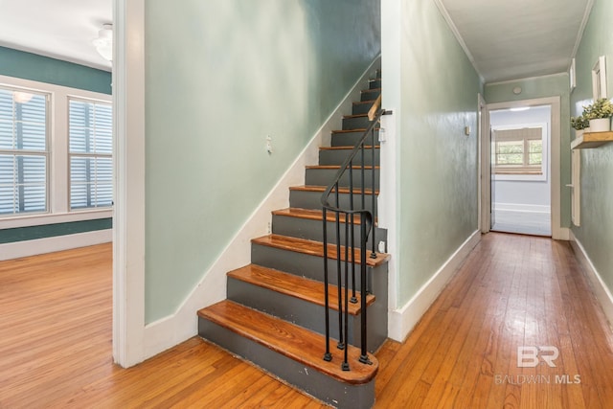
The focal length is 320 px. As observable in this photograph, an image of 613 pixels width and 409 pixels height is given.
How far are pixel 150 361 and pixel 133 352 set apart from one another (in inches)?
4.4

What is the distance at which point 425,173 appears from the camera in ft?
8.34

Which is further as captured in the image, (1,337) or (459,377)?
(1,337)

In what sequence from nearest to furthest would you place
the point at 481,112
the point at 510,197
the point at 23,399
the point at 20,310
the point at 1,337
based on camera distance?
the point at 23,399 → the point at 1,337 → the point at 20,310 → the point at 481,112 → the point at 510,197

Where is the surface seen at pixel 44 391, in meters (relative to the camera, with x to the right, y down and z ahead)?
(-1.26, 0.90, 1.55)

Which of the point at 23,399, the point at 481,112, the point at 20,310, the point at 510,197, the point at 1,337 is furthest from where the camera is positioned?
the point at 510,197

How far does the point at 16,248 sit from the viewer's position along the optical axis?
4031mm

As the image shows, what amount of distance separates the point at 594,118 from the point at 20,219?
19.5 ft

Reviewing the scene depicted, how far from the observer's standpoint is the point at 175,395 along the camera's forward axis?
1.53 meters

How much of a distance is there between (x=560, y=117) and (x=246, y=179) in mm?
5176

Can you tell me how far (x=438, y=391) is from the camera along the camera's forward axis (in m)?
1.56

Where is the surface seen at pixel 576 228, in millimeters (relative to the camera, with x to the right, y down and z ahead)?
(3597, 319, 4297)

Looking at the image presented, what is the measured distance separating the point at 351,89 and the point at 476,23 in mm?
1391

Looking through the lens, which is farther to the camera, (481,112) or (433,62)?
(481,112)

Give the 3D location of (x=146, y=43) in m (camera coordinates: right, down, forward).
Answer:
(-0.87, -0.87, 1.75)

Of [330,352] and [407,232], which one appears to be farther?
[407,232]

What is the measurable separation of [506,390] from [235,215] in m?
1.87

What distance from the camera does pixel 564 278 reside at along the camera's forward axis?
3.16 metres

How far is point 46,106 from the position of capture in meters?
4.31

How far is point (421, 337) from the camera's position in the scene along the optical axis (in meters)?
2.09

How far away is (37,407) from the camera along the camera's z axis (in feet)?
4.75

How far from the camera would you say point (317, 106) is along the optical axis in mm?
3223

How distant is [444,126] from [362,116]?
0.84 m
